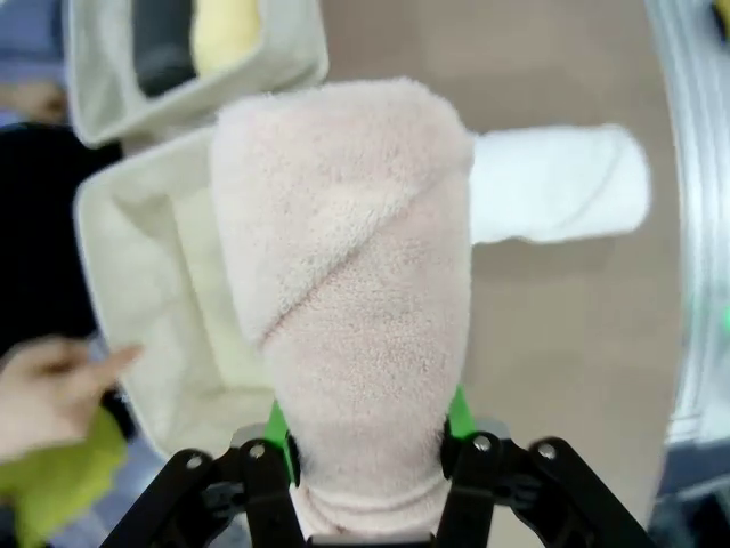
Along the viewing direction, how far away is pixel 590,210? In centimeters, please.
Answer: 26.3
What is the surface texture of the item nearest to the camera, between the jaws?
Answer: Soft and fuzzy, like terry cloth
How much distance lies between pixel 400,126 and the pink towel at 341,263, point to point? In centimeters, please.
Answer: 3.3
How far from the camera would you say pixel 81,69 is? In centimeters, please.
Answer: 30.1
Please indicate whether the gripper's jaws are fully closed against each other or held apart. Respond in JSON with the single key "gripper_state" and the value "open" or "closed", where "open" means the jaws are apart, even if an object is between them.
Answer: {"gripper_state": "open"}
Order pixel 478,133 and the pink towel at 341,263 by distance to the camera: which is closest?
Answer: pink towel at 341,263
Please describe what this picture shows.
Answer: A rolled pale pink towel is positioned between the jaws of a black and green gripper, above a brownish surface with a white rolled item and light-coloured fabric baskets, while a person's hand is visible at the left.
